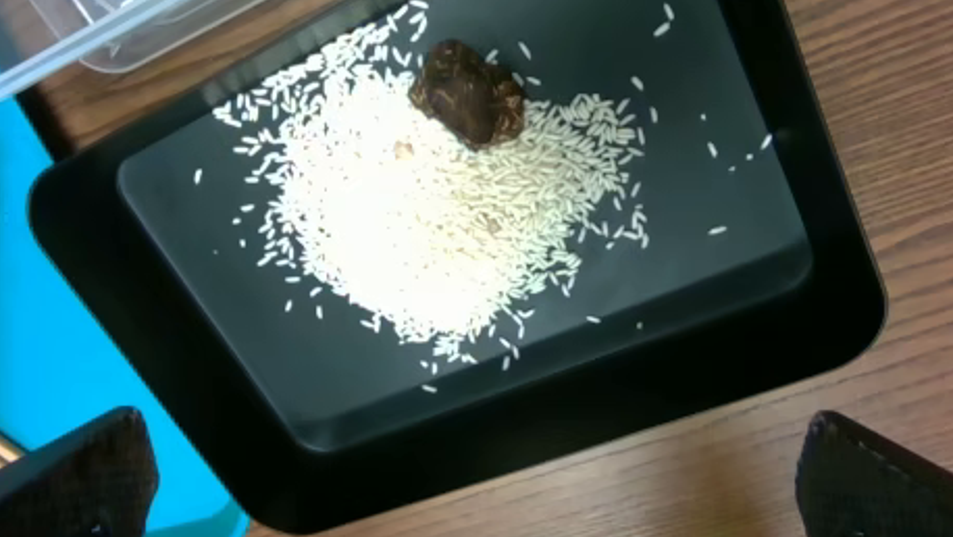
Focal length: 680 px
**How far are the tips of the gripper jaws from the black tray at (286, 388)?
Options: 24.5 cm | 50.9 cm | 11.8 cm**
24.5 cm

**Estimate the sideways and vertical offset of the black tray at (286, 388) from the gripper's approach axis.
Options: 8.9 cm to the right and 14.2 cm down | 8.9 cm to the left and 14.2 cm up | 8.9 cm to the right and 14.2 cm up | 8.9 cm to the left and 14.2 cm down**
8.9 cm to the left and 14.2 cm down

